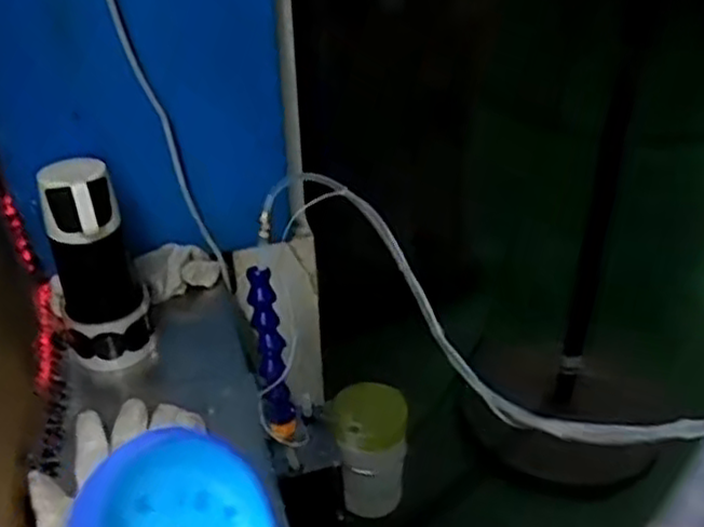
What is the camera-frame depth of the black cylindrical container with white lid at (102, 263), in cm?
70.0
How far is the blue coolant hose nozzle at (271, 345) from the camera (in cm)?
64.6
